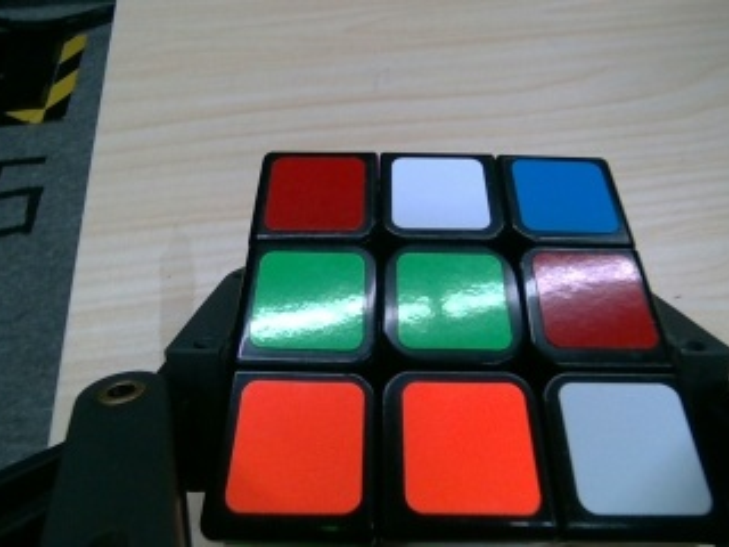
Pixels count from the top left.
| Euclidean the surface at (691, 44)–the cube seen at (461, 343) | 24.4 cm |
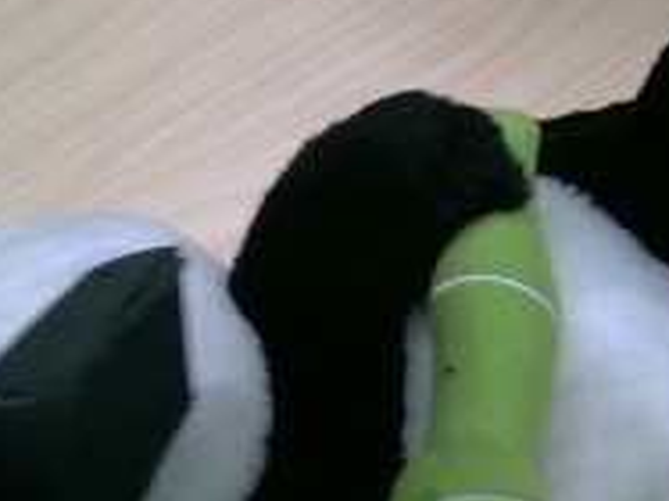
| Euclidean the green bamboo stalk seen at (491, 420)–the surface at (84, 463) | 4.9 cm |
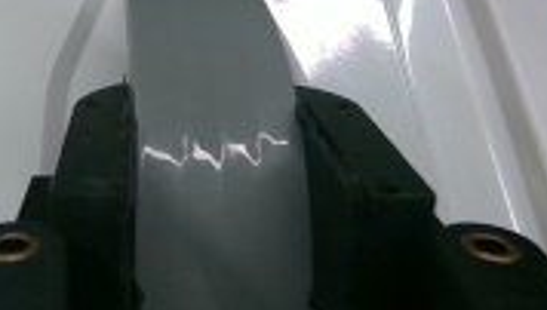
| Euclidean the surface at (161, 142)–the surface at (112, 222) | 1.7 cm |
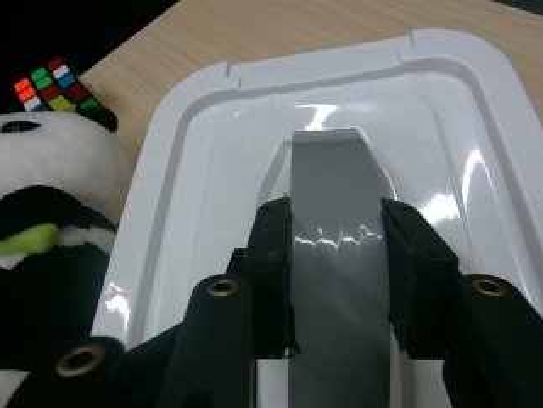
| Euclidean the surface at (299, 201)–the surface at (347, 220) | 1.3 cm |
